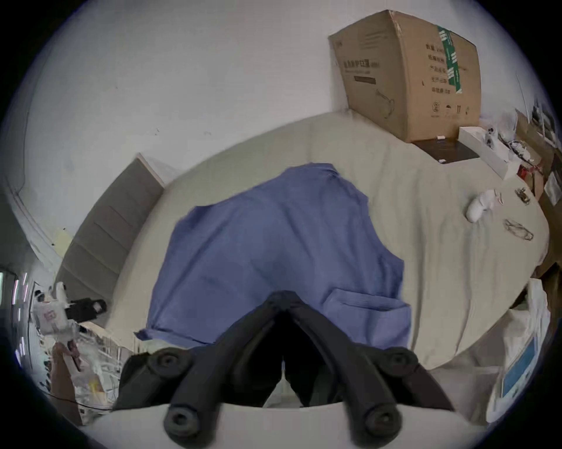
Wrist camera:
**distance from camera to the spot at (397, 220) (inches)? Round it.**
~12 inches

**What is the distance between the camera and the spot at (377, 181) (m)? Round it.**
~0.38 meters

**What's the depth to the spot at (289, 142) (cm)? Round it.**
~70 centimeters

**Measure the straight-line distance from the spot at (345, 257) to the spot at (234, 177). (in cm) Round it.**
~55 centimeters

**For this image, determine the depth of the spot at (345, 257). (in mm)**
~284 millimeters

